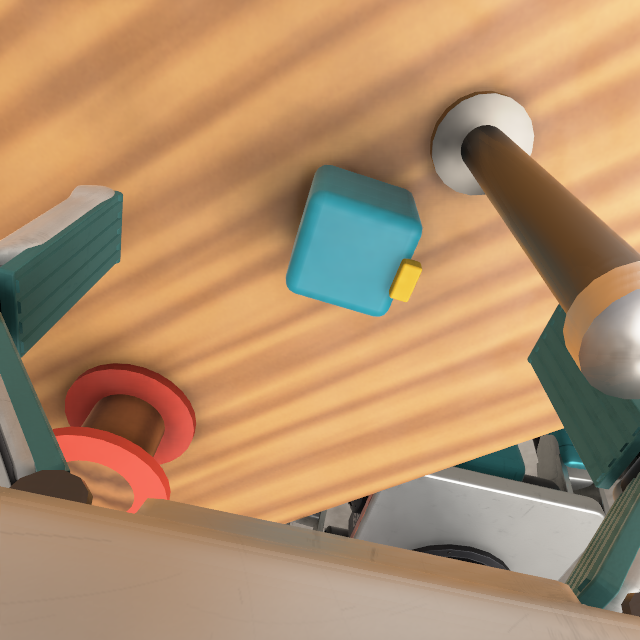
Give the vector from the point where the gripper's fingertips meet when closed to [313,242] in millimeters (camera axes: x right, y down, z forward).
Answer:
(-9, -13, 1)

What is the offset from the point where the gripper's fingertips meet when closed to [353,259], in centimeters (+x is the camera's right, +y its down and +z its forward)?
(0.5, -0.7, 0.3)

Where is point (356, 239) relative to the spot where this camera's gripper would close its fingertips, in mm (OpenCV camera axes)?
(6, -13, -1)

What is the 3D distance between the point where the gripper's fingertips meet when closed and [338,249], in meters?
0.010

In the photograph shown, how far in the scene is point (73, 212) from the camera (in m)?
0.138

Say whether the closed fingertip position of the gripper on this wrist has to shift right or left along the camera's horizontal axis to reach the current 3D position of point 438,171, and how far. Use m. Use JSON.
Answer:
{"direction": "right", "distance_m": 0.038}

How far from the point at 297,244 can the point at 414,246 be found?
0.040 metres

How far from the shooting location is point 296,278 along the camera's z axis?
0.180 metres

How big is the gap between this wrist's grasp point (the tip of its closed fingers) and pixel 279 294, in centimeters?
6.3

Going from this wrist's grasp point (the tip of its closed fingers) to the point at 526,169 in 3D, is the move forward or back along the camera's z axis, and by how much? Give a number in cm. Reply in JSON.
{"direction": "back", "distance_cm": 3.9}

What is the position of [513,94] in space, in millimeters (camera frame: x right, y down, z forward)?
(68, -80, 181)

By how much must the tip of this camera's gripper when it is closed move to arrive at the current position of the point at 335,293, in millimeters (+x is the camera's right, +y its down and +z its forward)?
(-1, 4, 10)

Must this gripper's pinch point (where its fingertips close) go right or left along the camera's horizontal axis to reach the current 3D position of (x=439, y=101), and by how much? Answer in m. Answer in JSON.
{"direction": "right", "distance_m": 0.037}

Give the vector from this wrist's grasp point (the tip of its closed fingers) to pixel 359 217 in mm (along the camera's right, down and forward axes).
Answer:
(7, -20, -5)

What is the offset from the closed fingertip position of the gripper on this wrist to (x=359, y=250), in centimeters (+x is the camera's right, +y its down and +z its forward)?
(0.7, -1.0, 0.1)

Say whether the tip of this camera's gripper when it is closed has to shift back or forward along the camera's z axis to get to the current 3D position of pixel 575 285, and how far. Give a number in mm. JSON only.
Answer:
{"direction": "back", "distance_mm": 82}

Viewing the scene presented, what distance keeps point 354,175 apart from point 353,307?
50mm

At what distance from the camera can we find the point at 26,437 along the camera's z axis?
0.251ft

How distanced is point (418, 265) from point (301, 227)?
4.1 centimetres

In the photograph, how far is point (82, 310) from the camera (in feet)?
0.790
